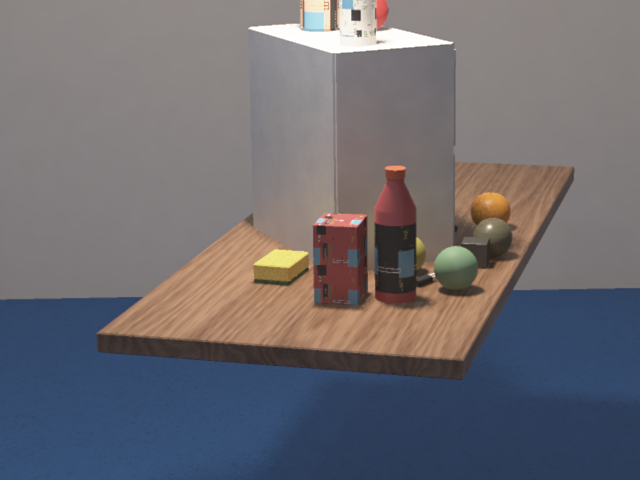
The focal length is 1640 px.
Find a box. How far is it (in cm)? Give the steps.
Location: (340, 258)
Opposite edges: (340, 214), (340, 303)
Apparent size = 303 - 214 = 89 px
Real size ≈ 13.2 cm
Depth = focal length · real size / apparent size = 1640 · 13.2 / 89 = 243.2 cm
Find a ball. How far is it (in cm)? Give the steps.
Location: (495, 235)
Opposite edges: (482, 221), (507, 250)
Apparent size = √((507 - 482)² + (250 - 221)²) = 38 px
Real size ≈ 6.1 cm
Depth = focal length · real size / apparent size = 1640 · 6.1 / 38 = 263.3 cm
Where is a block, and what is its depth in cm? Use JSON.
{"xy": [478, 249], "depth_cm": 259.1}
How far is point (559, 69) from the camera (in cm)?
497.3
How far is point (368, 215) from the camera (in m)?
2.578
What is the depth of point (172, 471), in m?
3.773
